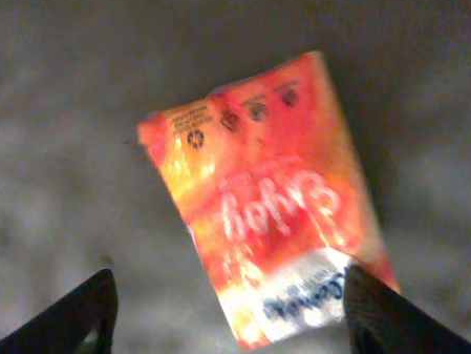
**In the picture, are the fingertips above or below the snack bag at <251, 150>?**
Below

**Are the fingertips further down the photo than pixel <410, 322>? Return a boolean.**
False

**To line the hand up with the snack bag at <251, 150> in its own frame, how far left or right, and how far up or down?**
0.5 cm to the right, then 3.9 cm up

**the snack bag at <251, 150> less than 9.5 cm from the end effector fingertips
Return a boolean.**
True

